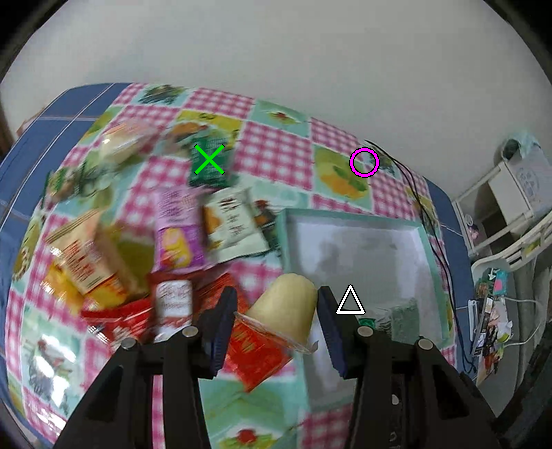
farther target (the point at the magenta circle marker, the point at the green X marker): the point at the magenta circle marker
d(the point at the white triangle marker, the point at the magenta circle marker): 0.286 metres
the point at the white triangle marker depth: 0.251 metres
